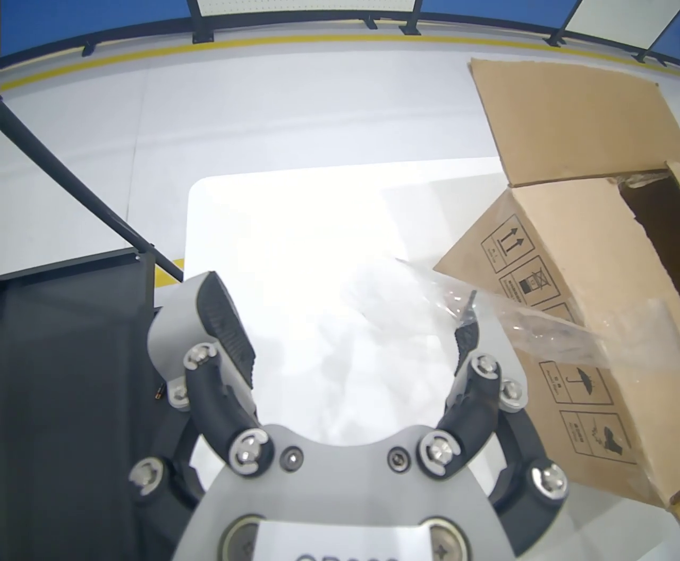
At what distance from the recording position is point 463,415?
2.73 inches

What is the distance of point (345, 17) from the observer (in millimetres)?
1657

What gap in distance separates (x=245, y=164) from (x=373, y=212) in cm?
100.2

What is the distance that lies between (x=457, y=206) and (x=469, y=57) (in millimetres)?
2133

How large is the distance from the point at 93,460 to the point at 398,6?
267.9 cm

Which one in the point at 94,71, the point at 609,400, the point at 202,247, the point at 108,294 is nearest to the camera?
the point at 609,400

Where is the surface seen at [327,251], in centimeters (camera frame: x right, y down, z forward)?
(-2.5, -3.9, 33.8)

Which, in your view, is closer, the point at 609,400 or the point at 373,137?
the point at 609,400

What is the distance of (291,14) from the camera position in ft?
5.139

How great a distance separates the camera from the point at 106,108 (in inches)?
46.81

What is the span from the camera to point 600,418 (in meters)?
0.155

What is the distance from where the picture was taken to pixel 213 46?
4.854ft

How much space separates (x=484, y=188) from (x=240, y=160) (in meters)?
1.089

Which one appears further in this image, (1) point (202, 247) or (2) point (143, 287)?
(2) point (143, 287)

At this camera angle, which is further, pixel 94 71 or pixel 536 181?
pixel 94 71

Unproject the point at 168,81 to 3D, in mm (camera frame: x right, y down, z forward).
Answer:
(-987, -1095, 1310)

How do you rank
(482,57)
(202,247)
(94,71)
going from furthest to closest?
(482,57) > (94,71) > (202,247)

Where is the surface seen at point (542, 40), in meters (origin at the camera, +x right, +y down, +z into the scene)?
(1.754, -2.161, 2.020)

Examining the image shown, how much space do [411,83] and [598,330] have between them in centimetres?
186.2

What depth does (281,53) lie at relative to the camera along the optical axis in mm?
1511

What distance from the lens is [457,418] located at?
6.9cm

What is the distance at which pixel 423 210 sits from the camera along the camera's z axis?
38.0 cm

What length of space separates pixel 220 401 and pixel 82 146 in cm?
168.8
